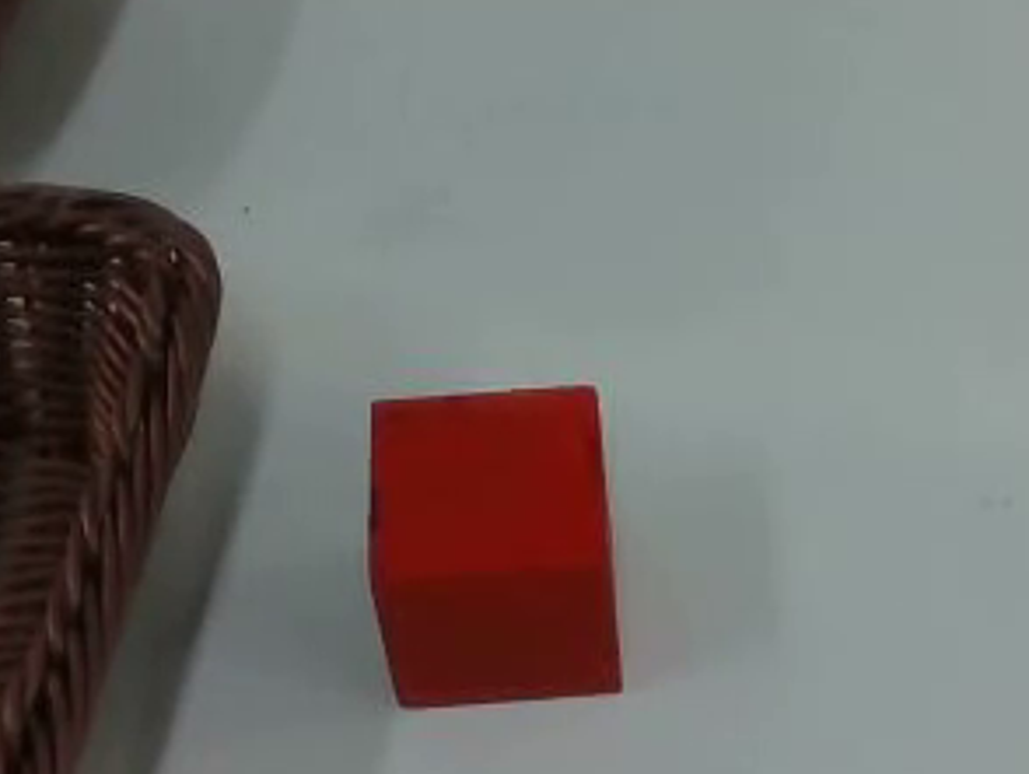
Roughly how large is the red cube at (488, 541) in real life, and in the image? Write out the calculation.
Actual size ≈ 6.5 cm
Edges: (478, 397), (500, 698)
Size in the image = √((500 - 478)² + (698 - 397)²) = 302 px
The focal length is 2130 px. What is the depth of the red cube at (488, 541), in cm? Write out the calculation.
Depth = focal length × actual size / size in the image = 2130 × 6.5 / 302 = 45.8 cm
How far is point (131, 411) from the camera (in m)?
0.44
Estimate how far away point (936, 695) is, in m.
0.46
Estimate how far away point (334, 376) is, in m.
0.53
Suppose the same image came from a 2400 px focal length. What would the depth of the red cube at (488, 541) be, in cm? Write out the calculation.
Depth = focal length × actual size / size in the image = 2400 × 6.5 / 302 = 51.7 cm
